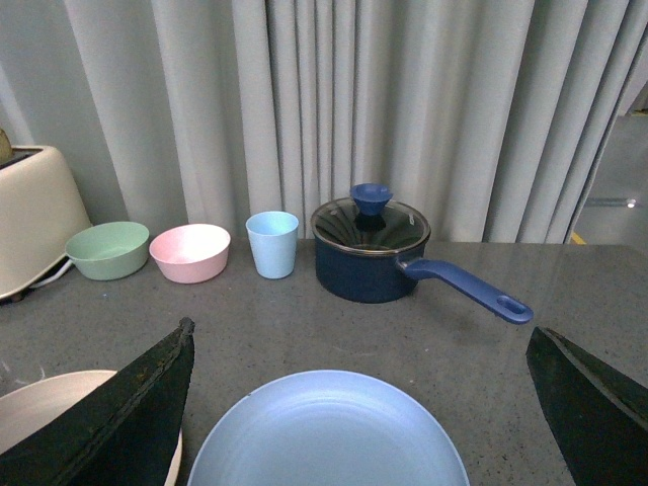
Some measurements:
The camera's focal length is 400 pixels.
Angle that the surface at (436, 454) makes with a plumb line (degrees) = 58°
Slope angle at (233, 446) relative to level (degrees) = 34°
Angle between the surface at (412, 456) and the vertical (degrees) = 78°
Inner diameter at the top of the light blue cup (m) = 0.081 m
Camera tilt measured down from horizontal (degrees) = 30°
